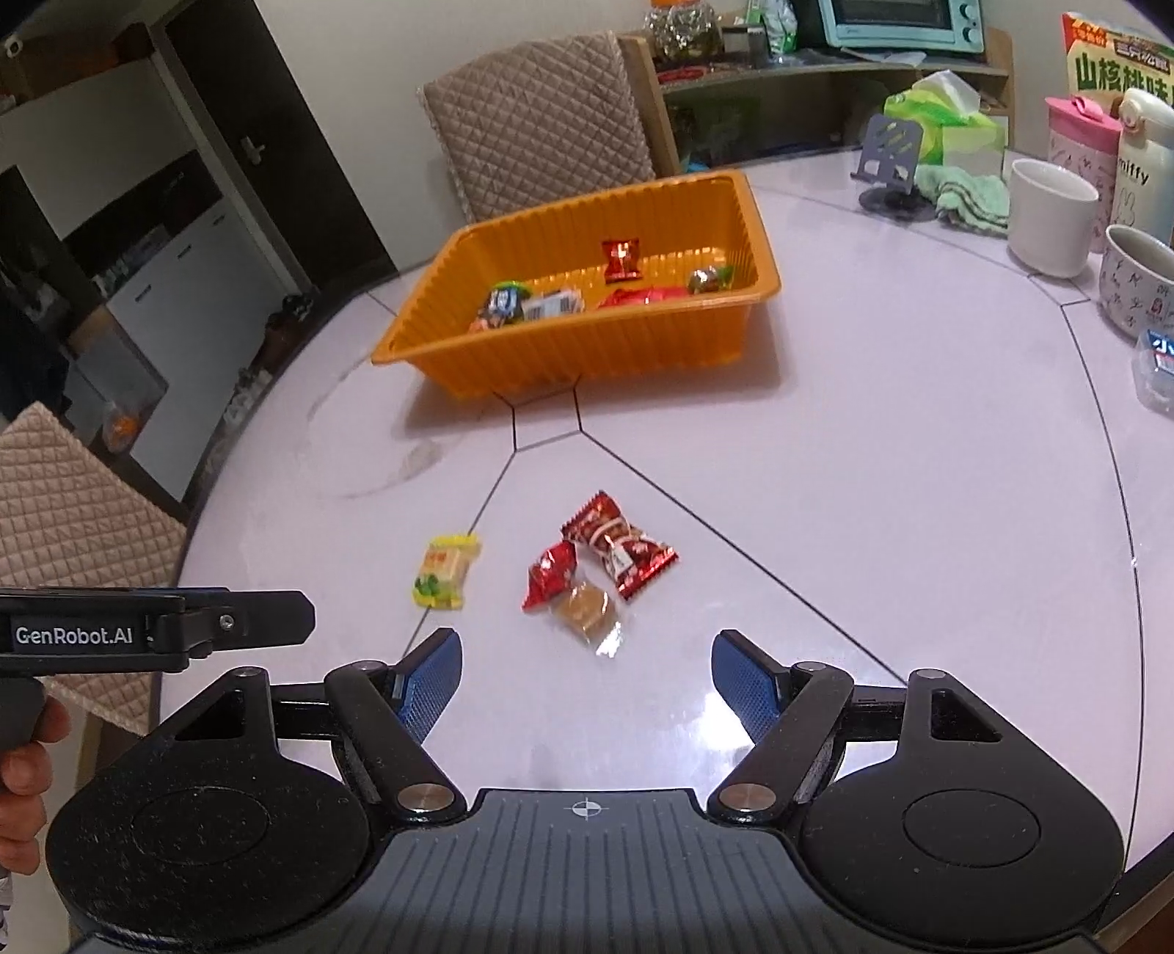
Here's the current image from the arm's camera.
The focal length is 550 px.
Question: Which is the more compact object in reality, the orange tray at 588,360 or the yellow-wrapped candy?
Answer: The yellow-wrapped candy

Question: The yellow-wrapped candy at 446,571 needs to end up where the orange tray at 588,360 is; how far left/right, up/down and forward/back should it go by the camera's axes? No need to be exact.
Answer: 0.08 metres to the right, 0.13 metres up, 0.06 metres forward

